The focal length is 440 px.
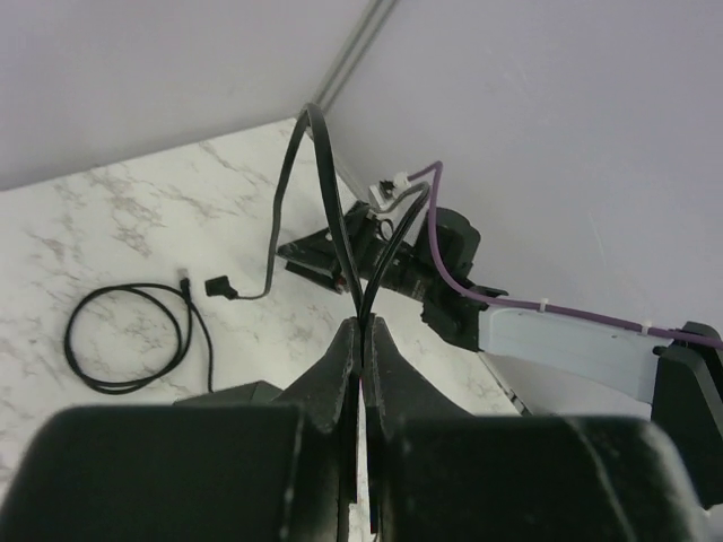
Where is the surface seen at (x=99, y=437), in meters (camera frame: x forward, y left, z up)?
(0.032, 0.020, -0.012)

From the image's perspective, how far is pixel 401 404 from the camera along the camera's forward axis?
3.10 inches

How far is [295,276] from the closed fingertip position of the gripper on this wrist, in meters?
0.514

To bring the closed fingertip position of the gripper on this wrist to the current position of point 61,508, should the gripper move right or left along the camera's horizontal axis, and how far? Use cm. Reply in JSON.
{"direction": "left", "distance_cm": 1.9}

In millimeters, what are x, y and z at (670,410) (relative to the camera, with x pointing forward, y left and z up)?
(355, -245, -111)

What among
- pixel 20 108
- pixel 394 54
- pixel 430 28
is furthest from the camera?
pixel 394 54

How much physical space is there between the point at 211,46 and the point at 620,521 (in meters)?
0.616

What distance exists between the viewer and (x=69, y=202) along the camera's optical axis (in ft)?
1.731

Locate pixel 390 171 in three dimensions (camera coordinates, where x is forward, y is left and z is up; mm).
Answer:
(813, -41, 187)

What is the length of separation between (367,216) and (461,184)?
25.4 centimetres

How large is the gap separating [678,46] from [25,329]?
765 millimetres

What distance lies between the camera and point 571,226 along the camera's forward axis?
0.651m

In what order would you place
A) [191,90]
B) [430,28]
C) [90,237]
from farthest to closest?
[430,28]
[191,90]
[90,237]

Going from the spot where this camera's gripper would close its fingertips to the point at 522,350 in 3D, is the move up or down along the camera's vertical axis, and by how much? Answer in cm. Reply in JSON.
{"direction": "down", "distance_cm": 6.2}

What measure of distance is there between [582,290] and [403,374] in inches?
26.35

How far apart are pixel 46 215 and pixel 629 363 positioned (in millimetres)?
632

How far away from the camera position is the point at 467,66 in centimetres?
64.4

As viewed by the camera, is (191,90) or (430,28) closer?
(191,90)

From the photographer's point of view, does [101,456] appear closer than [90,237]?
Yes

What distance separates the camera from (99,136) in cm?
53.4

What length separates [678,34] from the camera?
19.11 inches

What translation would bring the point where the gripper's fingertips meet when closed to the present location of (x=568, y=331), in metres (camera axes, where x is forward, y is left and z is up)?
(0.273, -0.194, -0.037)

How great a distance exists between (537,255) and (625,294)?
13.6cm

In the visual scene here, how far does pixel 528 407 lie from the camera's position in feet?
2.691

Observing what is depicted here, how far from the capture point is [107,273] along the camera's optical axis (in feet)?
1.691

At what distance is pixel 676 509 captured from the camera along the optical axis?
2.9 cm

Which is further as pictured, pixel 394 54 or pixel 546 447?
pixel 394 54
